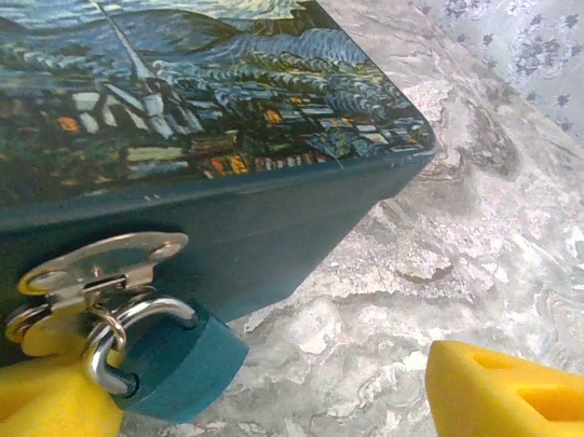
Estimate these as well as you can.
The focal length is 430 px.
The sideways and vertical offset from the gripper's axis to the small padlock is 2 centimeters to the left and 1 centimeter up.
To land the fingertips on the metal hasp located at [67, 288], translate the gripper 3 centimeters to the left, 3 centimeters up and 2 centimeters back.
